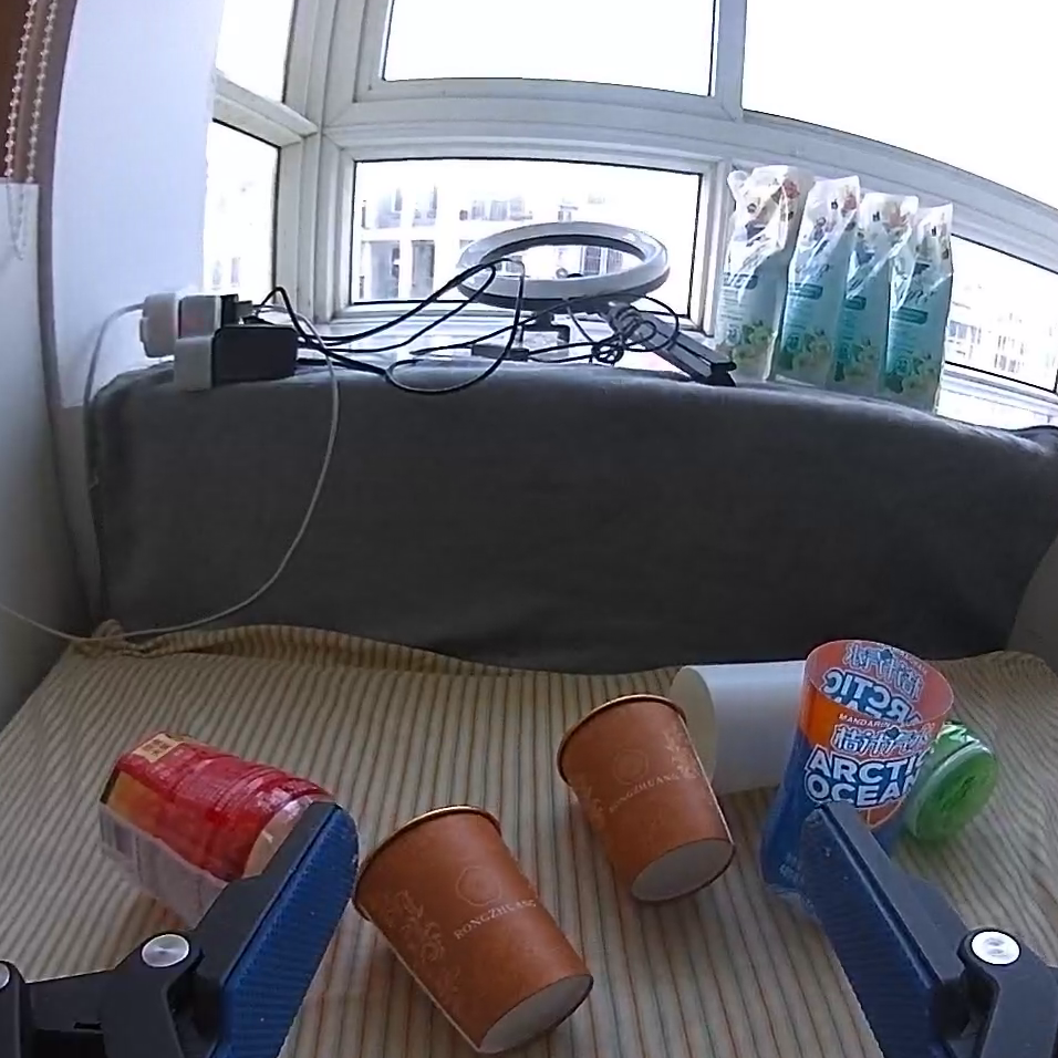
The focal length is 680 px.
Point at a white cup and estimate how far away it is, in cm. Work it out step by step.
Pixel: (744, 717)
Endpoints: (734, 664), (742, 792)
Apparent size = √((742 - 734)² + (792 - 664)²) = 128 px
Physical size ≈ 7.0 cm
Distance from the camera = focal length × physical size / apparent size = 680 × 7.0 / 128 = 37.2 cm
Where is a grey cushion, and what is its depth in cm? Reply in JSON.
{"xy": [572, 512], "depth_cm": 48.2}
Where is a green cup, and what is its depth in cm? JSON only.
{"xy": [954, 784], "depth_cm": 32.3}
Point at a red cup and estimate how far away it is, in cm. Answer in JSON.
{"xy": [207, 817], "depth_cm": 23.1}
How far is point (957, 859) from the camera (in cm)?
33.1
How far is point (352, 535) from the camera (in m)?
0.470
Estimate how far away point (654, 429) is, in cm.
46.4
